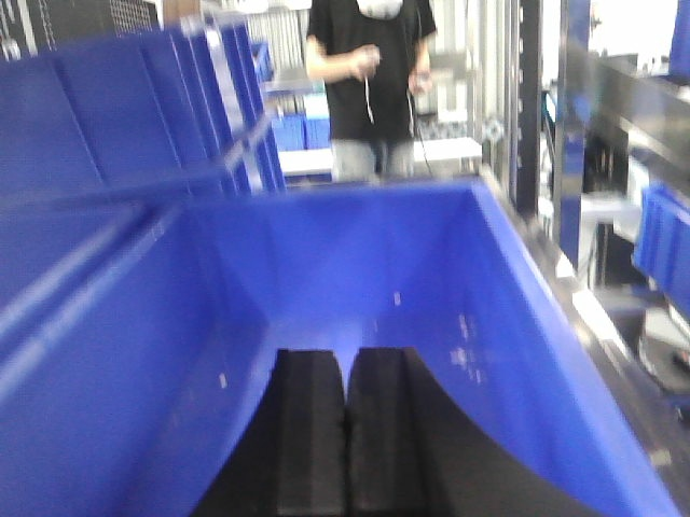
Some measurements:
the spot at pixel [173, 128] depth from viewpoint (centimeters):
61
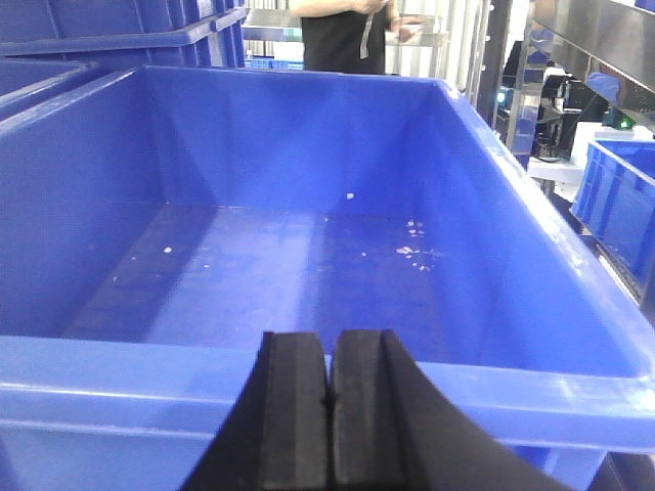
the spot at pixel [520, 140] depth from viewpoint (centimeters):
88
